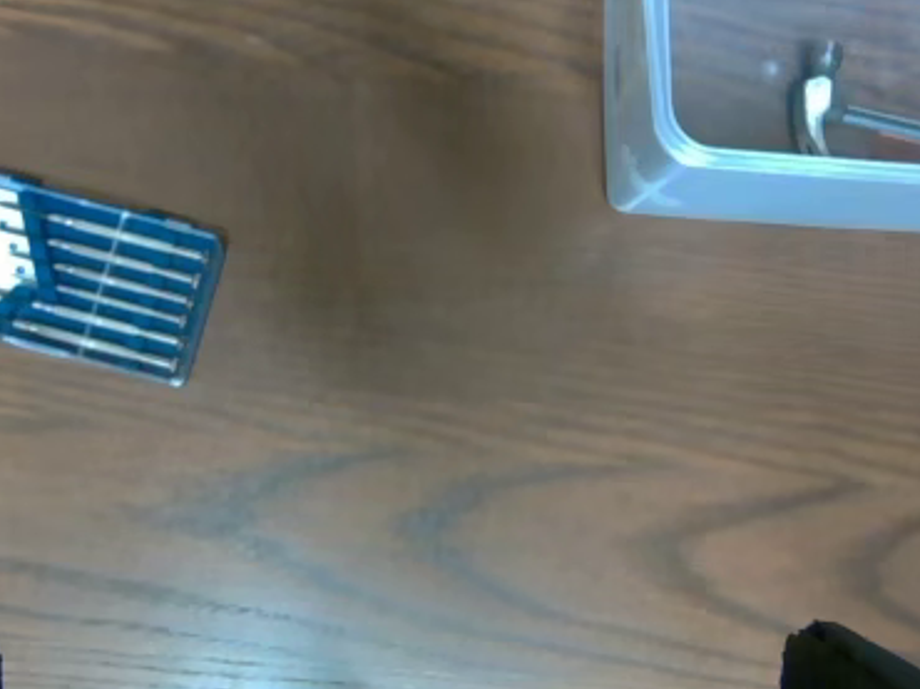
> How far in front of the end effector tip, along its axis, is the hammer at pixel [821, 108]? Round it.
roughly 34cm
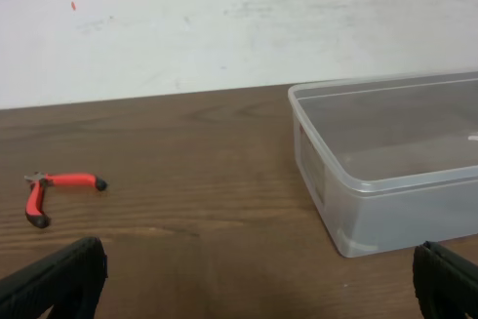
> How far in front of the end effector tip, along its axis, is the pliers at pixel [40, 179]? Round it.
roughly 25cm
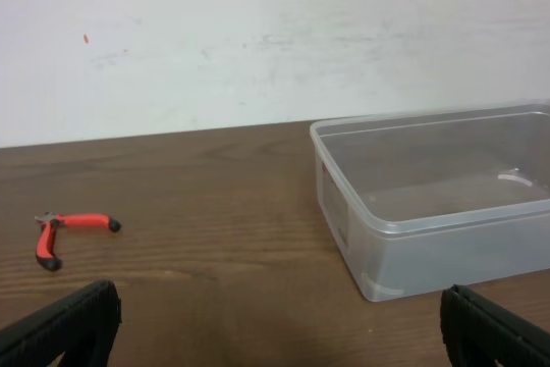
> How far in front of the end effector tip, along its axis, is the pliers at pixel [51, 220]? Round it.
roughly 25cm
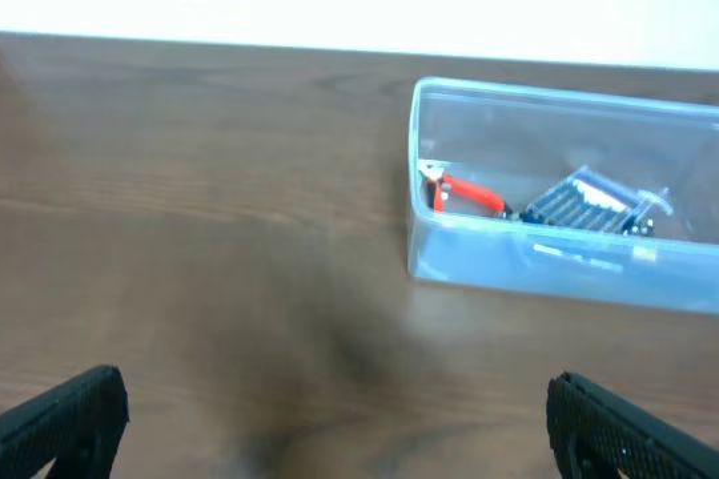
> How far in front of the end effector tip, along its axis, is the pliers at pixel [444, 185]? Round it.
roughly 36cm
